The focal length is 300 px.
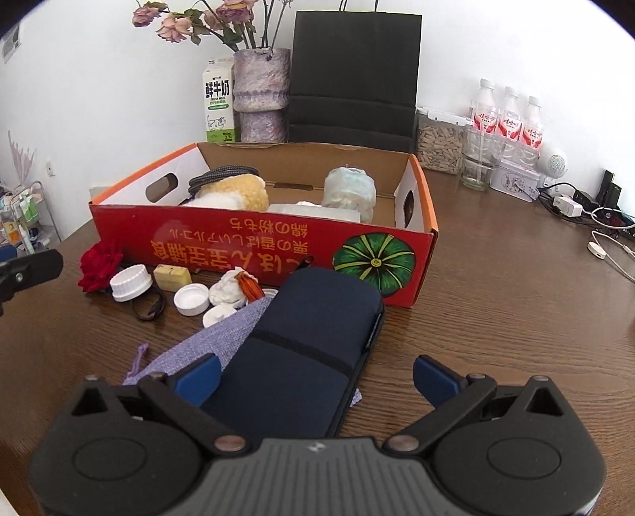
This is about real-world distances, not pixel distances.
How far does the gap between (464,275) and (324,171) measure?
0.238 metres

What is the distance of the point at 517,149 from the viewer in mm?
490

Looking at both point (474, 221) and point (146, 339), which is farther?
point (474, 221)

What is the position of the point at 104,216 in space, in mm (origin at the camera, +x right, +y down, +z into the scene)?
(-213, -70, 231)

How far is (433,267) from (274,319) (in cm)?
18.2

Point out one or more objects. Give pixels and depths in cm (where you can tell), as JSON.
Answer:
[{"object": "lavender knit bag", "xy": [222, 337], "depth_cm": 17.7}, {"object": "navy pouch", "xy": [314, 341]}, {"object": "red cardboard box", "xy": [254, 250], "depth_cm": 22.1}]

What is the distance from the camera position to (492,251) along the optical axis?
1.016ft

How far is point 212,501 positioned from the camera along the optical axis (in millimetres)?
37

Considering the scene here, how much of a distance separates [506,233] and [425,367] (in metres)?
0.337

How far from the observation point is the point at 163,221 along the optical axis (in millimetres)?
220

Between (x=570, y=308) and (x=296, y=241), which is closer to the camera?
(x=296, y=241)

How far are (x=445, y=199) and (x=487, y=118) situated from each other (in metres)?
0.269

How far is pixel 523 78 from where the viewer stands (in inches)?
16.21

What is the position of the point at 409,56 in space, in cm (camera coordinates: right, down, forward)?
(16.6, -41.9, 39.5)

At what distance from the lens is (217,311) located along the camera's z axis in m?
0.207

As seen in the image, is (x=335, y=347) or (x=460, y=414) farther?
(x=335, y=347)

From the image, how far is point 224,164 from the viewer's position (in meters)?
0.414

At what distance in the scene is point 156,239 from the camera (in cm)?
23.6
